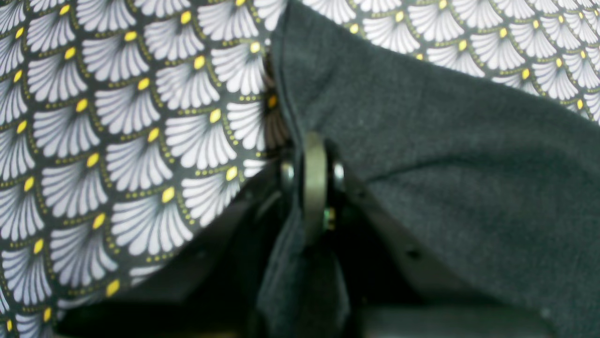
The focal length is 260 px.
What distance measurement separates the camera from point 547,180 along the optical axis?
0.384 feet

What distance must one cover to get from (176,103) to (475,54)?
0.533ft

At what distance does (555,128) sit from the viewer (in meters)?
0.12

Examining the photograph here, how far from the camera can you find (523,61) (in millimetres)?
145

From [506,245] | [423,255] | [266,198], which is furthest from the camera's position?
[506,245]

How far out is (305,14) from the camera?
0.425ft

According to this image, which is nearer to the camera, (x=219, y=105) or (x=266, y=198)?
(x=266, y=198)

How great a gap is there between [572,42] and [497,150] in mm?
106

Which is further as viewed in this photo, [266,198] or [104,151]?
[104,151]

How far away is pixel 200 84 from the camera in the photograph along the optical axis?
12.4 cm

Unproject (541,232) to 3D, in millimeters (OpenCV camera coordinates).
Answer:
(107, 27, 114)

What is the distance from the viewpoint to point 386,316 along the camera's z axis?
3.9 centimetres

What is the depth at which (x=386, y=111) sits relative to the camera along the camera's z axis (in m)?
0.12

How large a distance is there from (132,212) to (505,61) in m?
0.21

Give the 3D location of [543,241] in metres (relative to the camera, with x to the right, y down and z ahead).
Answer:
(0.107, 0.031, 0.113)

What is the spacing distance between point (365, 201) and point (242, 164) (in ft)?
0.20

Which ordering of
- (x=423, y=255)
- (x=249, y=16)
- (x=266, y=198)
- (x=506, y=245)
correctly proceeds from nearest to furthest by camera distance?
1. (x=423, y=255)
2. (x=266, y=198)
3. (x=506, y=245)
4. (x=249, y=16)

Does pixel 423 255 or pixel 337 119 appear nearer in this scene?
pixel 423 255

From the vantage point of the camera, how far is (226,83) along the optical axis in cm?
12.5

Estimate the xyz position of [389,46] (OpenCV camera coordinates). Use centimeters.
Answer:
(4.6, -6.9, 14.0)

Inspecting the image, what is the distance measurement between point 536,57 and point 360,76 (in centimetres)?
11.3

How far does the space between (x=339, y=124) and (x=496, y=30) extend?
0.389 feet

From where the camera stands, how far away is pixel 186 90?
0.12 meters
